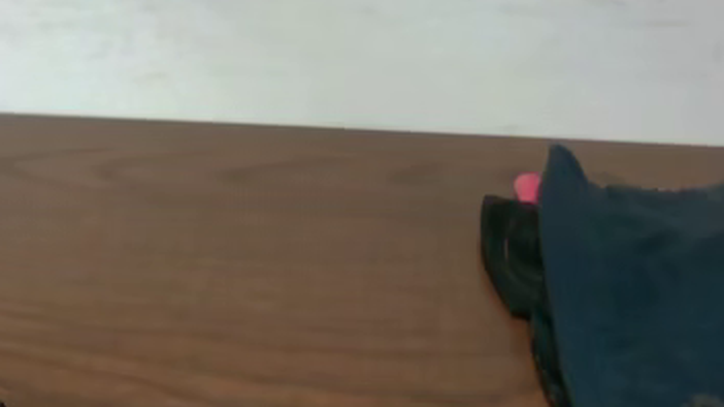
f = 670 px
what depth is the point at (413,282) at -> around 41.8 centimeters
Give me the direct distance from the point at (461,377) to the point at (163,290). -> around 18.3 centimeters
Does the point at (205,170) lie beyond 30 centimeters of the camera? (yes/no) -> yes
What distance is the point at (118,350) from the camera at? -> around 35.4 centimeters
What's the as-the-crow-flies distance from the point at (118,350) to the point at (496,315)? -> around 21.2 centimeters
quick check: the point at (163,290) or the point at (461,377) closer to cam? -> the point at (461,377)
